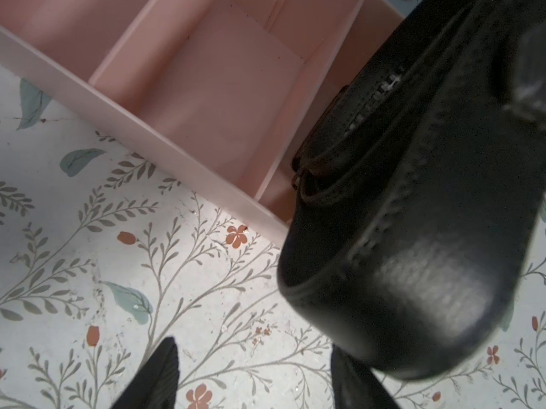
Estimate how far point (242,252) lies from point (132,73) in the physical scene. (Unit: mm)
Just about 113 mm.
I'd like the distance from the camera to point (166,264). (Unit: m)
0.167 m, roughly.
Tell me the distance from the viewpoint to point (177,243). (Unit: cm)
Maybe 17.0 cm.
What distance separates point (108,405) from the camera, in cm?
Approximately 15.4 cm.
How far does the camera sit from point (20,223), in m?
Depth: 0.143 m.
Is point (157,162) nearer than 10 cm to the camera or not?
nope
